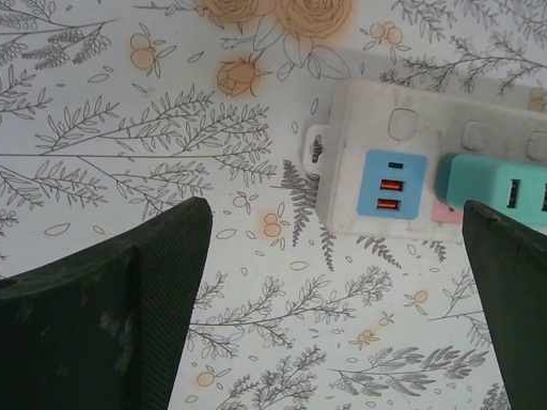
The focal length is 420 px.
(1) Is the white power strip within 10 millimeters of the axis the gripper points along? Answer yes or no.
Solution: No.
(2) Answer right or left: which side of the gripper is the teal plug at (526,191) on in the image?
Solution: Right.
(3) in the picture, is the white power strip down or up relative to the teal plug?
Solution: Up.
